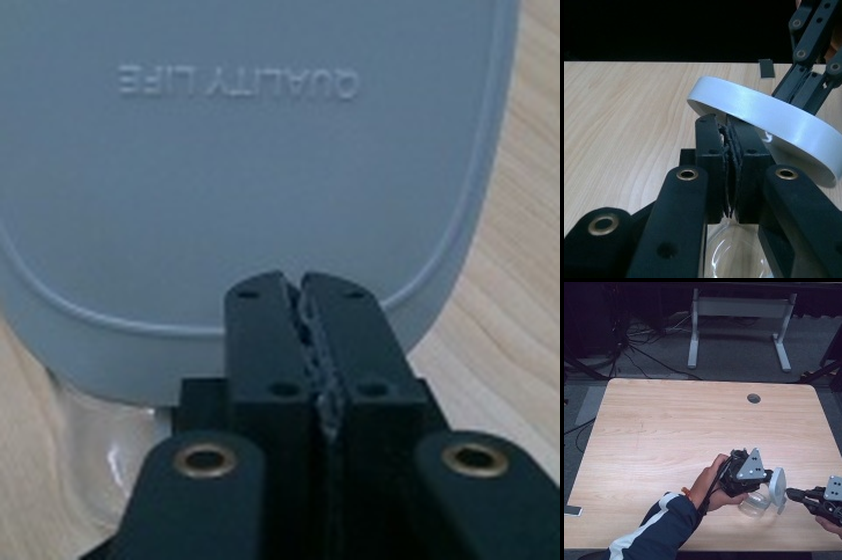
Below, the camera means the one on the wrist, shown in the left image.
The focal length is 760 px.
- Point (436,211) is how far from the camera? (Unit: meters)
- Approximately 0.138 meters.
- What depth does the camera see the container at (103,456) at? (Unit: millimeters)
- Approximately 222 millimeters.
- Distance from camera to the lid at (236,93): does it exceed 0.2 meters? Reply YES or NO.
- NO.
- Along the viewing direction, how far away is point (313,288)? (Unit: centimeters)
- Approximately 11.8 centimeters.
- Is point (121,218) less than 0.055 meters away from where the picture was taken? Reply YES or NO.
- NO.
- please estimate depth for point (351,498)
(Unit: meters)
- Approximately 0.079 meters.
